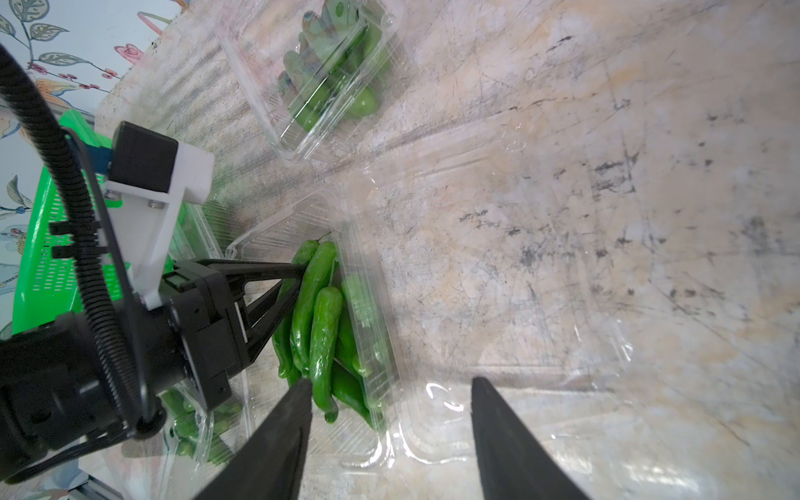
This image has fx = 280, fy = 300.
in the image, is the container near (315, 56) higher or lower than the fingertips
Higher
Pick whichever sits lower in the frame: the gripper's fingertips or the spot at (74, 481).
The spot at (74, 481)
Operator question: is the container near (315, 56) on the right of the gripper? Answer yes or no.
No
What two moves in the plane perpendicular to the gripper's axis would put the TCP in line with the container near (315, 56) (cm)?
6.6 cm left / 11.1 cm up
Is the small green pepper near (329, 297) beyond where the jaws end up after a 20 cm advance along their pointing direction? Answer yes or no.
No
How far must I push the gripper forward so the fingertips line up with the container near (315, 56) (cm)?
~21.5 cm
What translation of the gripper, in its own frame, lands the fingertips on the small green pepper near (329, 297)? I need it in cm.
4.7 cm left / 4.2 cm down / 10.6 cm forward
